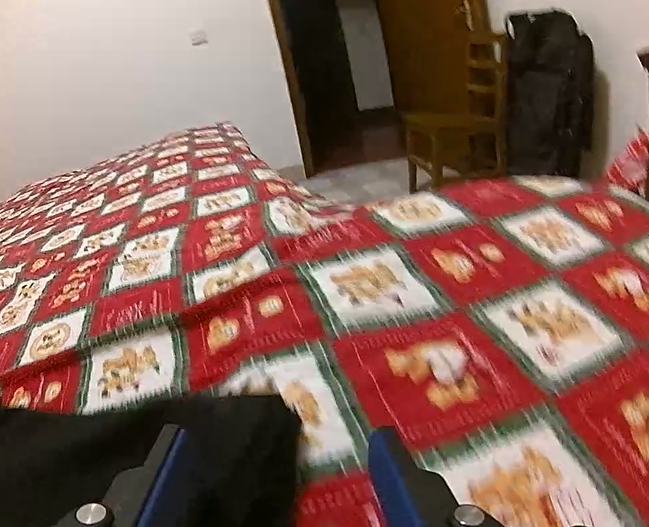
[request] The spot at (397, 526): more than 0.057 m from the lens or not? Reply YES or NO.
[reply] YES
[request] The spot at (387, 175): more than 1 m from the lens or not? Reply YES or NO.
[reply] YES
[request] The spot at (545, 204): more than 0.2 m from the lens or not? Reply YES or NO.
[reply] YES
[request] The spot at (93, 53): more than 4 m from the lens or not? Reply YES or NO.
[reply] NO
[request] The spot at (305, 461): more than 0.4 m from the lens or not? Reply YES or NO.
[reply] NO
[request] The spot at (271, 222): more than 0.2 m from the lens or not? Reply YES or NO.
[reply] YES
